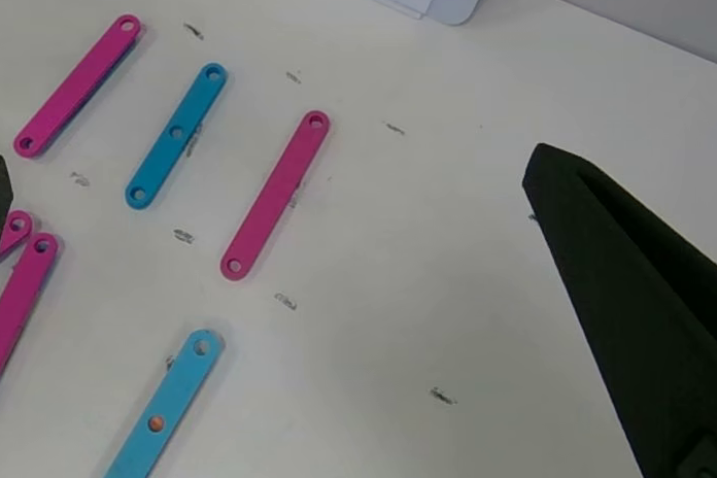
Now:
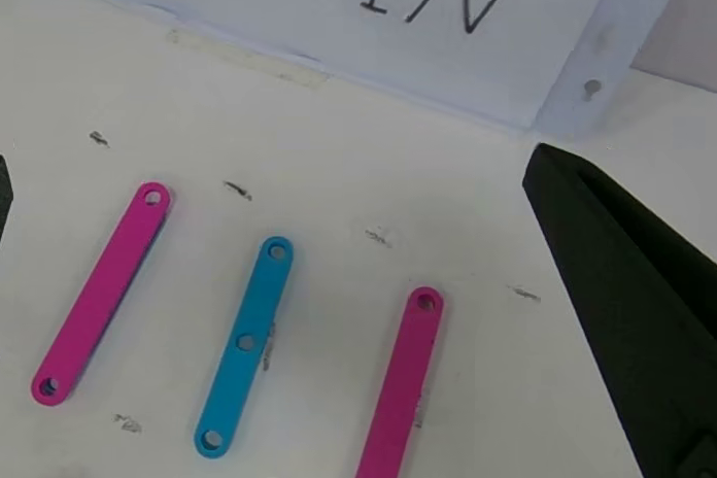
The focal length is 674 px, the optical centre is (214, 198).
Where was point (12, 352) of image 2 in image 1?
[4, 121]
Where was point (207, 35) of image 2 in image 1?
out of view
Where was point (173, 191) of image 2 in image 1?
[144, 24]
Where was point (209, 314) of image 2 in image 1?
[155, 114]
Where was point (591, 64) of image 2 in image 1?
out of view
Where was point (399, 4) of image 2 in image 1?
out of view
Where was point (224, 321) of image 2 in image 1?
[164, 120]
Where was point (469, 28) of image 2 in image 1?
out of view
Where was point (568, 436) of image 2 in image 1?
[402, 227]
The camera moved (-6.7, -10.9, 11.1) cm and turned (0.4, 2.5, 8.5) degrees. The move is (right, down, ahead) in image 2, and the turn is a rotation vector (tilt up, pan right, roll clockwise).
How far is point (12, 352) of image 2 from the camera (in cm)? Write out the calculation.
In image 1: (4, 121)
Lens distortion: small
Corrected for the turn = (4, 121) rotated by (-0.4, -2.5, -8.5) degrees = (-37, 159)
Shift in y = 159 - 352 = -193 px
Pixels from centre = 159 - 198 = -39 px
Depth = (focal length * move down - pixels from centre * move ahead) / shift = (674 * (-10.9) - (-39) * 11.1) / (-193) = (-7346.6 - (-432.9)) / (-193) = -6913.7 / (-193) = 35.8 cm
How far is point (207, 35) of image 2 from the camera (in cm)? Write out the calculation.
In image 1: out of view, so can't triangulate
Depth ≈ 41.8 cm
